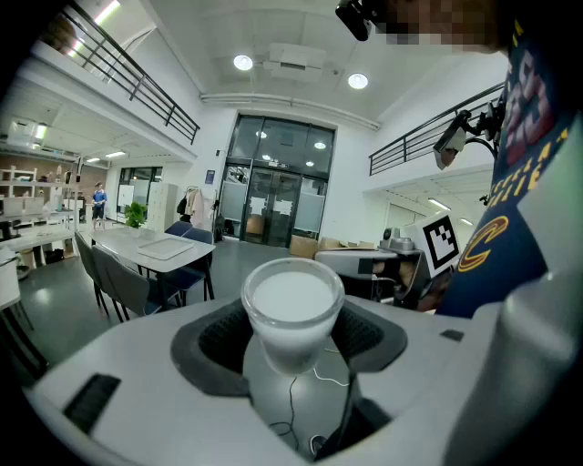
Q1. Find the real distance, not the image one, between pixel (356, 155) and pixel (360, 131). Measure in m. Number only.
A1. 1.00

Q2. From the camera's point of view, which is nearer: pixel (396, 173) or pixel (241, 149)?
A2. pixel (396, 173)

Q3. Estimate the distance from the camera to pixel (356, 155). Measure in m. Number only.
A3. 4.11

Q4. Range to pixel (360, 131), in m? Number only.
A4. 4.00

Q5. How far from the camera would you say pixel (230, 167) is, in m? Number only.
A5. 4.22

Q6. what depth is pixel (301, 210) at
Measure in m. Number only.
A6. 4.55

Q7. What's the range from the camera to pixel (227, 152), in m? Number only.
A7. 4.04

